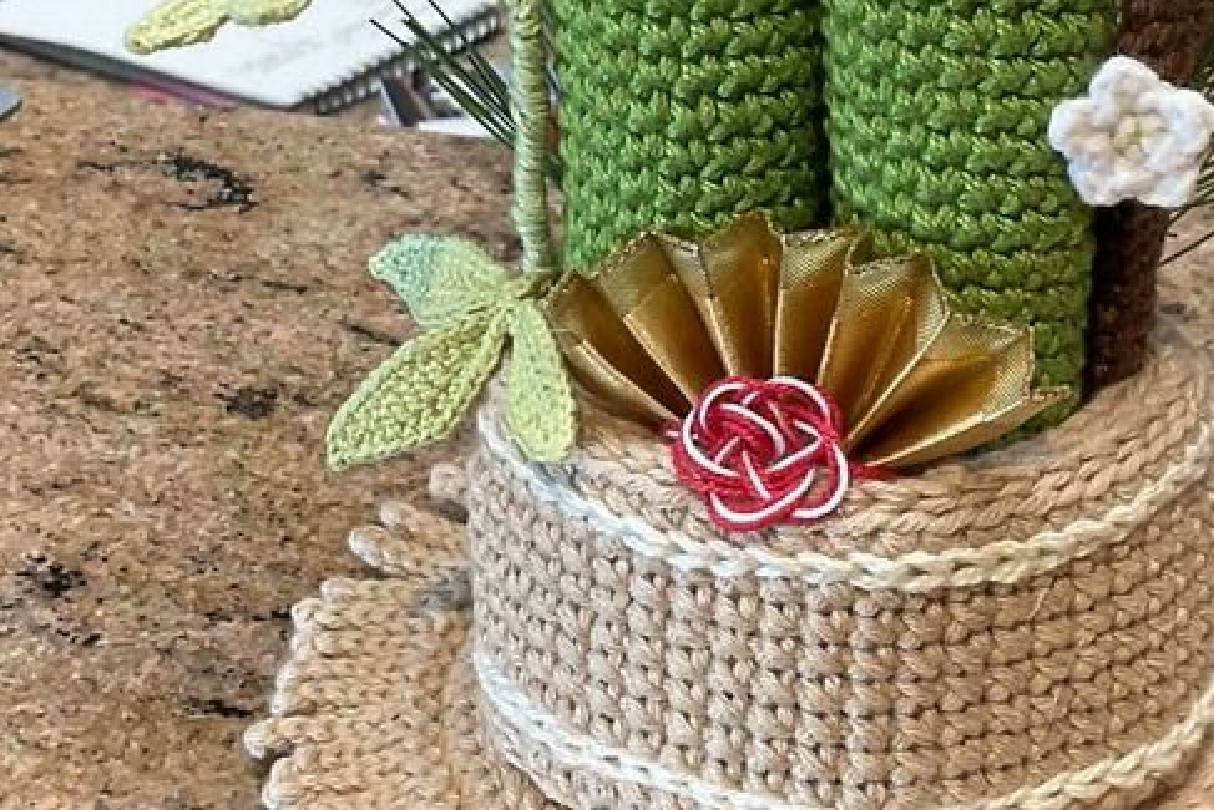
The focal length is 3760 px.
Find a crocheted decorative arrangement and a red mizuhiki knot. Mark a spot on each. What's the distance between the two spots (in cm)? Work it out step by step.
Crocheted decorative arrangement: at (876, 260), depth ≈ 51.1 cm
Red mizuhiki knot: at (764, 452), depth ≈ 50.5 cm
Gap across the image ≈ 3.0 cm
Depth gap = 51.1 − 50.5 = 0.6 cm
Straight-line distance = √(gap across the image² + depth gap²) = √(3.0² + 0.6²) = 3.1 cm
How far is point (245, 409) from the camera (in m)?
0.686
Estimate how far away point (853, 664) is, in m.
0.508
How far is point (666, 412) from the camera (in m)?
0.515
